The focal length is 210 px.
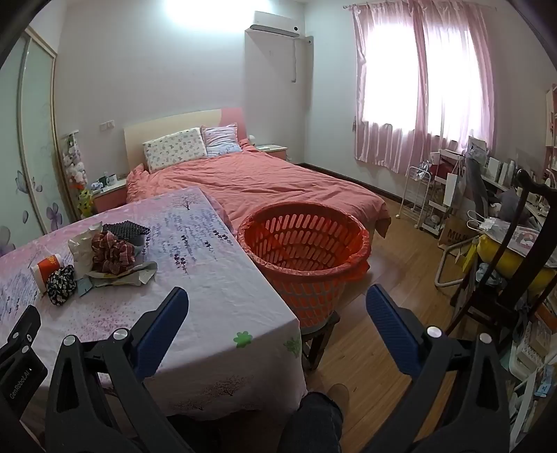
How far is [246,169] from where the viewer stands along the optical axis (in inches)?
67.15

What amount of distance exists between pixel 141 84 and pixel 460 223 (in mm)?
3257

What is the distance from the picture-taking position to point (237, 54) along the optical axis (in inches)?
77.72

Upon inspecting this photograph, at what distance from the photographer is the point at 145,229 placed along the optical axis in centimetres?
34.5

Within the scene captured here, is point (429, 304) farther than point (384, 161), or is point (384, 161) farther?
point (384, 161)

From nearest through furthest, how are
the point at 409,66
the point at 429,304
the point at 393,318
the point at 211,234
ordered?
the point at 393,318 → the point at 211,234 → the point at 429,304 → the point at 409,66

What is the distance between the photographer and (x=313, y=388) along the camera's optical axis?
0.656 metres

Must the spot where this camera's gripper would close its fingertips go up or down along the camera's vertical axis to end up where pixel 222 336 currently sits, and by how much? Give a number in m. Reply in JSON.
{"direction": "down", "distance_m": 0.088}

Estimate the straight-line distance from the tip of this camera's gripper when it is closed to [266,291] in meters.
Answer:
0.158

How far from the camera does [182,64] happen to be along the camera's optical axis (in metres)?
1.687

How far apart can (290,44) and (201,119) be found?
1.758 metres

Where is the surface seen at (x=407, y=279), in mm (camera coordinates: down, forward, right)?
(346, 1179, 829)

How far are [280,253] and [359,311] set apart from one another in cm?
69.6

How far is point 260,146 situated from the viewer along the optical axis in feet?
8.910

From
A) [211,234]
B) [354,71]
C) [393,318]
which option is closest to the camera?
[393,318]

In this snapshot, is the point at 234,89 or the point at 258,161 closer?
the point at 258,161

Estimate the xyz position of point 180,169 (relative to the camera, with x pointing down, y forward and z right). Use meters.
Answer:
(-0.531, 1.802, -0.910)

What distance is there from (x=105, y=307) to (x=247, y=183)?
127.6 centimetres

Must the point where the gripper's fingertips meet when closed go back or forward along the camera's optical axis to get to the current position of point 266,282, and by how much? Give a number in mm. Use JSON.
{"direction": "forward", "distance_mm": 164}

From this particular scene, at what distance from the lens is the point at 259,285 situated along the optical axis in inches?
11.32

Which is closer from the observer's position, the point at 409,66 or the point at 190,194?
the point at 190,194

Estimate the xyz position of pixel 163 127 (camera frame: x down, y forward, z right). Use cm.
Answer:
(-104.9, 186.7, -122.0)

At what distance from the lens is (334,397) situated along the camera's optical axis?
610 millimetres

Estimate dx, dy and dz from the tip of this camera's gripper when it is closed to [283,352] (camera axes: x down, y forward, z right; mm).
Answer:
(125, 112, 5)

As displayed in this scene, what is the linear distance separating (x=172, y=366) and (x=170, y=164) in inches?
82.26

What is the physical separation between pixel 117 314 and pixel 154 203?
1.320 ft

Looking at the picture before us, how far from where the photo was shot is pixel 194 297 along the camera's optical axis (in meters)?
0.265
